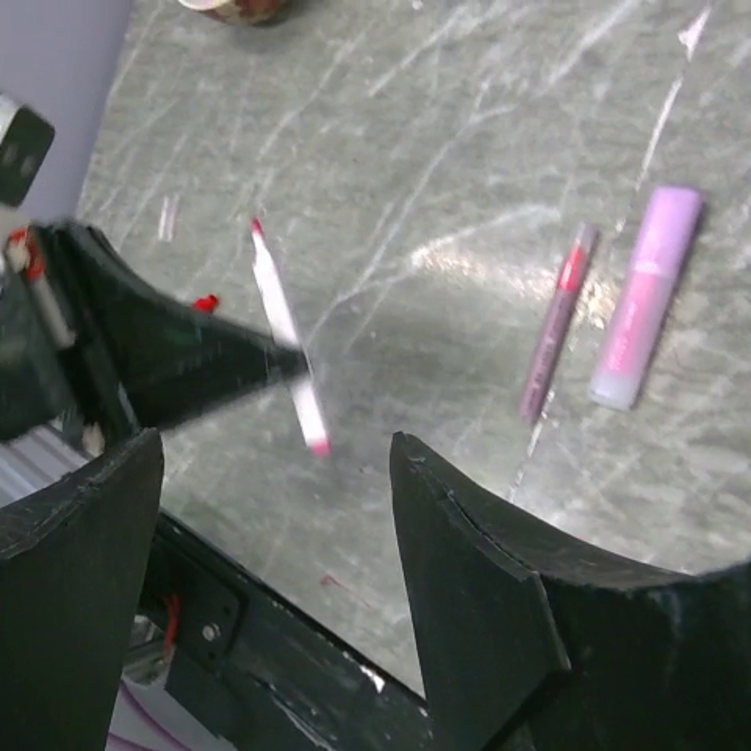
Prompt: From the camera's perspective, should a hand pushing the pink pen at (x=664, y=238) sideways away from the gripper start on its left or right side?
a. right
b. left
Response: b

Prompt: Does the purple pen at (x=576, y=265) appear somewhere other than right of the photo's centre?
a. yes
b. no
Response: b

